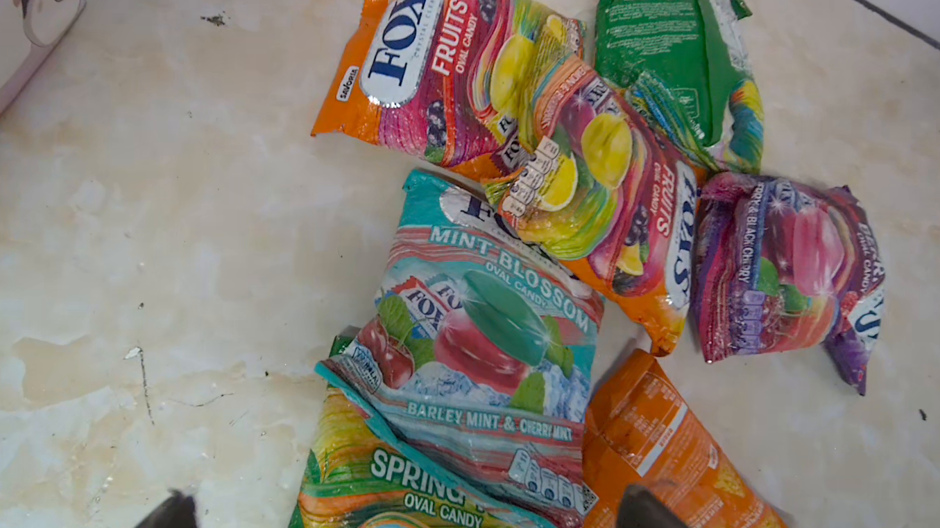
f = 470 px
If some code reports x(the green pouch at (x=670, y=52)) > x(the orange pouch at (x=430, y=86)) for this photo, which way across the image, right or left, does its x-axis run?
Right

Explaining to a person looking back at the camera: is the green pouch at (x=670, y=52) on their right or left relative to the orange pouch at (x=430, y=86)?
Left

